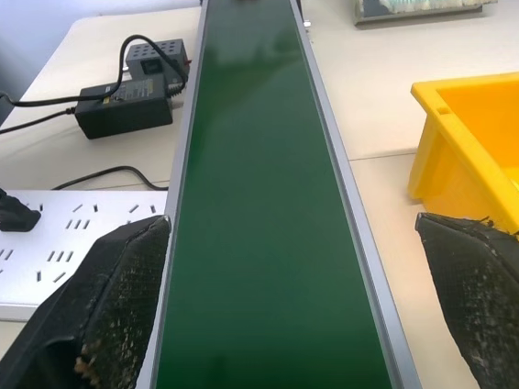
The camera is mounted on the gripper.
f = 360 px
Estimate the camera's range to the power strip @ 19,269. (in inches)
8.7 inches
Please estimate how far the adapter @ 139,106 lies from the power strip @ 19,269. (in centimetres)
18.1 centimetres
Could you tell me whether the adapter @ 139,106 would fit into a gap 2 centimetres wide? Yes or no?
no
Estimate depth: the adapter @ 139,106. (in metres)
0.342 metres
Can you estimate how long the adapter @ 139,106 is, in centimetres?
8.7 centimetres
